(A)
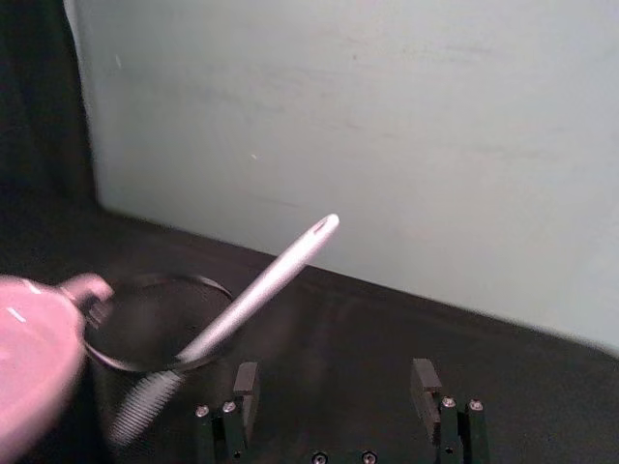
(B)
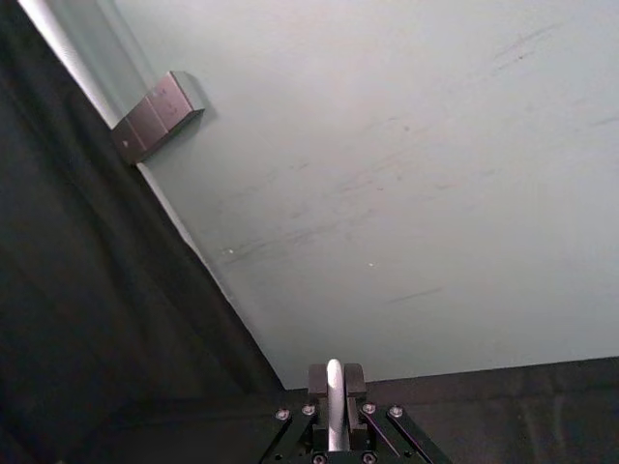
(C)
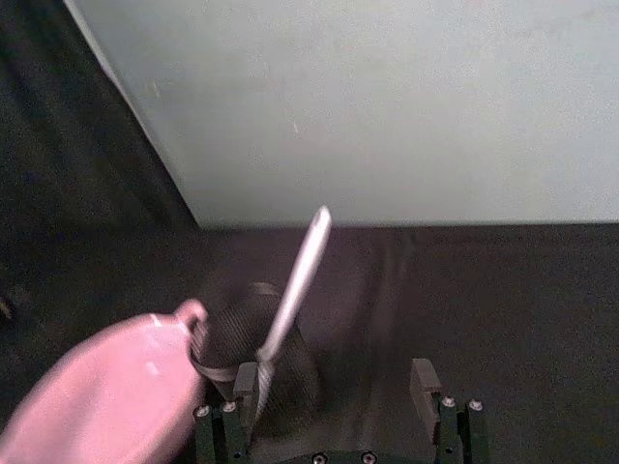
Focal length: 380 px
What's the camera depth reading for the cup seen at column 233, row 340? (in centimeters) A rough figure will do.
33
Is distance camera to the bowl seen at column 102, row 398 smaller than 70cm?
Yes
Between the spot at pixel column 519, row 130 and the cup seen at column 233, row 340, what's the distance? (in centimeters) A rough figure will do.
62
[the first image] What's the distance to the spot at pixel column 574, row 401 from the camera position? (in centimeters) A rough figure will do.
34
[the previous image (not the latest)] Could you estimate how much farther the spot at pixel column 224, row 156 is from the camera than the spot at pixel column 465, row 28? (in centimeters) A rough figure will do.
28
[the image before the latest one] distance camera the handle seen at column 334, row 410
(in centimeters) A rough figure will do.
14
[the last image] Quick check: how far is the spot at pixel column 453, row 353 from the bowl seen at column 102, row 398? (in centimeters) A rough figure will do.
34
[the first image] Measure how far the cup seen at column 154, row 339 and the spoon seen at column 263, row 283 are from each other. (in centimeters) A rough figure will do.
10
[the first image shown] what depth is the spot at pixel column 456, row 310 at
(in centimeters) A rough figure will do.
44
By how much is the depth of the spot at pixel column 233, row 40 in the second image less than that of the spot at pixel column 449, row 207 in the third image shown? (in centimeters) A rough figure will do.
12
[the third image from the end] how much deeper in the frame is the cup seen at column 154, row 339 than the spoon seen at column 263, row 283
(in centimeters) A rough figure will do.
5
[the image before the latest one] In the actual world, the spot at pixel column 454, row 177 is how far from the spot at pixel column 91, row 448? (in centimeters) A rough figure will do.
85
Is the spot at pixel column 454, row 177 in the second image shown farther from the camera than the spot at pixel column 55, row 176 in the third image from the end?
No
